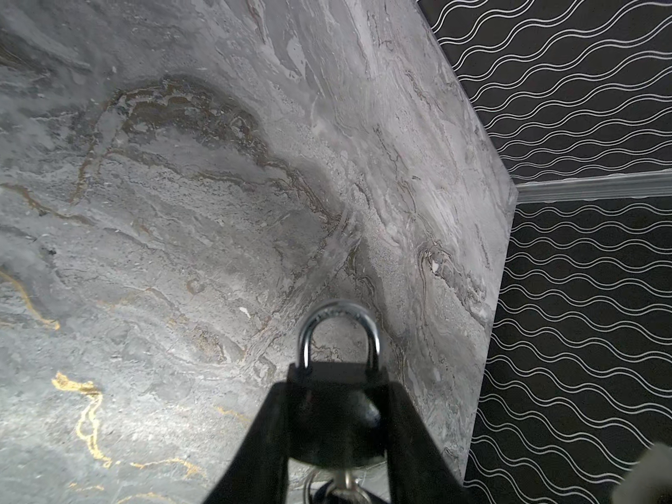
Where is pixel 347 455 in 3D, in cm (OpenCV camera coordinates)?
(0.3, 5.4, 8.4)

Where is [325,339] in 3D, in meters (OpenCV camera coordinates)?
(-0.012, 0.093, 0.334)

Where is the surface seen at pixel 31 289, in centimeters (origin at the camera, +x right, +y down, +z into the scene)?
(-18.8, 2.1, 17.9)

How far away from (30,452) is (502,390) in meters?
0.739

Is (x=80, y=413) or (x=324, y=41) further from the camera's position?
(x=324, y=41)

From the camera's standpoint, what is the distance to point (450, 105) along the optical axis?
1.583 ft

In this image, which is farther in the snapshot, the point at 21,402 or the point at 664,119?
the point at 664,119

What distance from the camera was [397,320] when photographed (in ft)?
1.375

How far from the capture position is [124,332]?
21.1cm

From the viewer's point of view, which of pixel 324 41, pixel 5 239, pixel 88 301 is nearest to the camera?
pixel 5 239

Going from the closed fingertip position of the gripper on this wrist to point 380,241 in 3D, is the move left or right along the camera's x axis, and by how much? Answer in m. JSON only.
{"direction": "right", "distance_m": 0.060}

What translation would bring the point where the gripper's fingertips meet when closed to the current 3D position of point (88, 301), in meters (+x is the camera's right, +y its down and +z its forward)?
(-0.169, -0.014, 0.099)

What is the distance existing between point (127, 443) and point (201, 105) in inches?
9.82

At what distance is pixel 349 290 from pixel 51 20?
32.2 cm

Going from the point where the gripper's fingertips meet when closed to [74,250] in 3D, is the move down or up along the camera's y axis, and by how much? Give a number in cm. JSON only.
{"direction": "up", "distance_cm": 4.7}

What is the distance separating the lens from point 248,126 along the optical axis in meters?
0.256

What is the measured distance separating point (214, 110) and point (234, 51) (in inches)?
2.17

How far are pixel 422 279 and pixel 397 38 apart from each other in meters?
0.334

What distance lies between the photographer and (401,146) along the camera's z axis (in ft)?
1.315

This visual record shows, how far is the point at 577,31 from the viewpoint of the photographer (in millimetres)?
402

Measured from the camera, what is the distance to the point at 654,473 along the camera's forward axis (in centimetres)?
8.9

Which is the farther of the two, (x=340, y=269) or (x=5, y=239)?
(x=340, y=269)

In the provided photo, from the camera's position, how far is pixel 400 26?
0.385 m

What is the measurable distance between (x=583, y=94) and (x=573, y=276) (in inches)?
13.86

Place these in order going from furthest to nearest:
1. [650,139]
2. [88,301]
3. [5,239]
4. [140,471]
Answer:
1. [650,139]
2. [140,471]
3. [88,301]
4. [5,239]

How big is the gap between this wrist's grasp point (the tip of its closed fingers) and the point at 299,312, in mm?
216

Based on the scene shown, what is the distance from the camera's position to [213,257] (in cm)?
24.7
